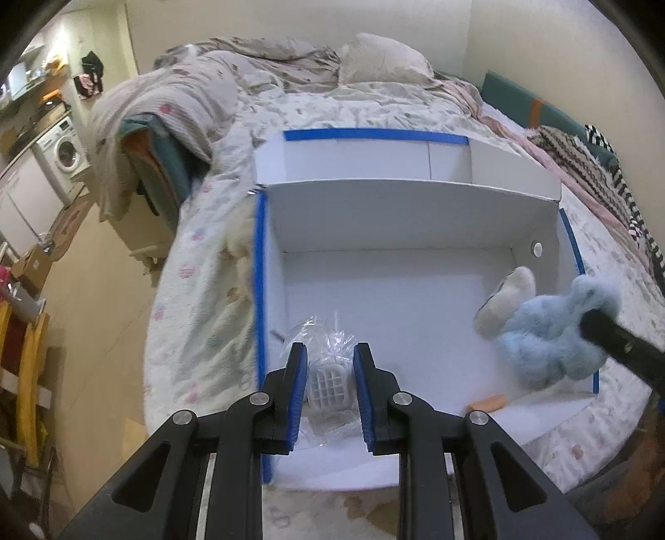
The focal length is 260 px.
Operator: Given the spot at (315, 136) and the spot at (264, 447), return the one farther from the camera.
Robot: spot at (315, 136)
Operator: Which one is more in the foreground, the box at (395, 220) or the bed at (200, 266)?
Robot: box
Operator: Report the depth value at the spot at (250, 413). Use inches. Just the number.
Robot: 2.8
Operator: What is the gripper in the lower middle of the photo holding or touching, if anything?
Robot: It seems to be holding or touching a whitish item in a clear plastic bag.
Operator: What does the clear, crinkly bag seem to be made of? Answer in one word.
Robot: Plastic
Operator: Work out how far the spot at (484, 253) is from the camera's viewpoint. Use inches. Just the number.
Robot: 12.2
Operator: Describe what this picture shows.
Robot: Black gripper jaws reach over an open white box with blue edges on a messy bed, while another black tool at the right is by a fluffy light blue item and a kitchen area with a washing machine is in the background.
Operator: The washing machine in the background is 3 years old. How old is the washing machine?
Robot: The washing machine is 3 years old.
